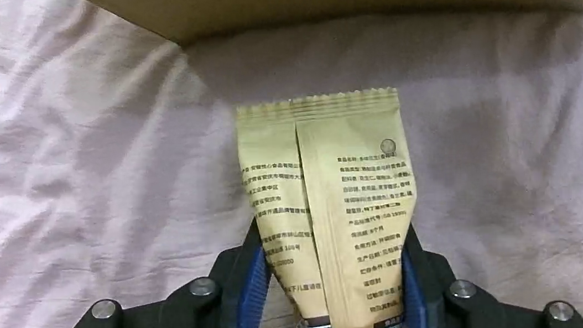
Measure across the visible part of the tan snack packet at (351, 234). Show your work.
Actual size ≈ 4.5 cm
Endpoints: (265, 248), (408, 226)
Size in pixels = sqrt((408 - 265)^2 + (248 - 226)^2) = 145 px
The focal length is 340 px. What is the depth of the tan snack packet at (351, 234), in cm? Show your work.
Distance = focal length * actual size / size in pixels = 340 * 4.5 / 145 = 10.6 cm
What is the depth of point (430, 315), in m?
0.073
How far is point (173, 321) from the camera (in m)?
0.064
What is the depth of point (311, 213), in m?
0.101
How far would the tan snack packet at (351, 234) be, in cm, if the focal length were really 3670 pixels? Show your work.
Distance = focal length * actual size / size in pixels = 3670 * 4.5 / 145 = 113.9 cm
